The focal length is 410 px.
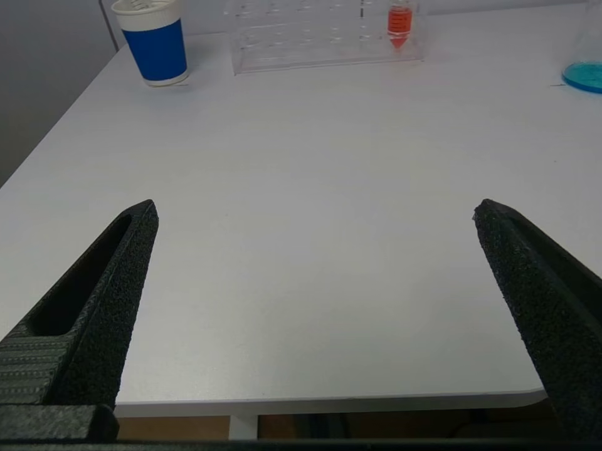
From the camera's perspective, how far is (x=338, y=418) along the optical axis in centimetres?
22.5

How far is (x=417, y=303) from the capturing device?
25.1 centimetres

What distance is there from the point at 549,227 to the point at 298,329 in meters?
0.194

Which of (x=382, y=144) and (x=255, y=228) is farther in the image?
(x=382, y=144)

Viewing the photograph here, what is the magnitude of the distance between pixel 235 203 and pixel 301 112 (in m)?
0.158

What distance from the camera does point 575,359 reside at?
0.080 meters

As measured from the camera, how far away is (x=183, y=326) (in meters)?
0.248

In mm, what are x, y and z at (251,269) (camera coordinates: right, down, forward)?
(-34, 30, 279)

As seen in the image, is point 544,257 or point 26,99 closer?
point 544,257

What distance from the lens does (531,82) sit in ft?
1.497

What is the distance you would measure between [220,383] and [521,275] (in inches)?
6.76

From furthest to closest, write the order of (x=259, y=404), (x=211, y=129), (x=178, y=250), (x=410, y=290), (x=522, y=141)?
(x=211, y=129), (x=522, y=141), (x=178, y=250), (x=410, y=290), (x=259, y=404)

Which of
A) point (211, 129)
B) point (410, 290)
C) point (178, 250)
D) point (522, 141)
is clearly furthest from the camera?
point (211, 129)

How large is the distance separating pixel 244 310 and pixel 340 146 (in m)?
0.195

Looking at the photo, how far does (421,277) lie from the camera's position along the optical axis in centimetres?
26.5

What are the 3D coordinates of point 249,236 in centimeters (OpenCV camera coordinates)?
(-3.8, 0.8, 30.2)

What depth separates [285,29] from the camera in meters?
0.548

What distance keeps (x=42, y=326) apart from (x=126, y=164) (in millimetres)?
340

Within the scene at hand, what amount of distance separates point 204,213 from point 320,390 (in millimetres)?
170

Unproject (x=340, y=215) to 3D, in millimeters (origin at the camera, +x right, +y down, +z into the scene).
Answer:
(30, -8, 312)

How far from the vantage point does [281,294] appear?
0.261m

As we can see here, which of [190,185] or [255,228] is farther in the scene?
[190,185]

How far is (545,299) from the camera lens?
0.090 meters
